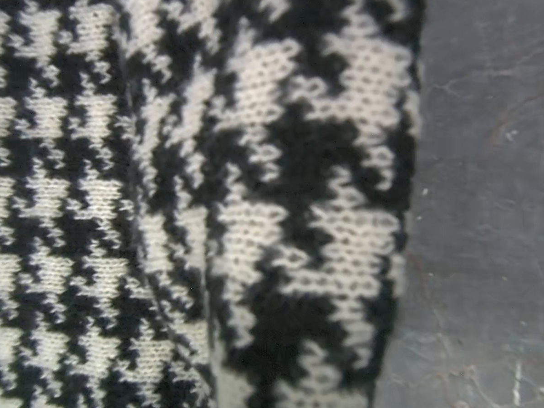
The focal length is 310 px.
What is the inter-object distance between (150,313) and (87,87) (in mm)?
87

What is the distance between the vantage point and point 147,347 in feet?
0.394

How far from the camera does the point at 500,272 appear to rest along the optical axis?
11.7cm

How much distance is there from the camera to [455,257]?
119mm

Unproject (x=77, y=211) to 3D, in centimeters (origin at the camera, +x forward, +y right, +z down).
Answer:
(12.6, -7.8, 0.3)

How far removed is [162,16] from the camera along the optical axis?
0.083m

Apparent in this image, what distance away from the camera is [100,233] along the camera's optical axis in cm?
12.4

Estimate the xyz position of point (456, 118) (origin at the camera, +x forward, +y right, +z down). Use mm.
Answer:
(116, 71, -31)

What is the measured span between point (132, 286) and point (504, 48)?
166mm

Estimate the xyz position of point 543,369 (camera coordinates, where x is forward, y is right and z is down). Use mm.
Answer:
(117, 108, 61)

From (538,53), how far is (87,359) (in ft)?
0.677

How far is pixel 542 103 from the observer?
0.112 metres

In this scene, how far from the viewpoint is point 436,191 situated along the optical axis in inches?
4.67

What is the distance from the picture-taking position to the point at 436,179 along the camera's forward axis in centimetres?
11.8

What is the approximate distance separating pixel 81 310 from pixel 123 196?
4.8cm

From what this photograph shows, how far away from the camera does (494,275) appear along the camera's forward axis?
118 mm

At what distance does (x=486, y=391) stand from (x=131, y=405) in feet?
0.467

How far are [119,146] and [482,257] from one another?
5.86 inches
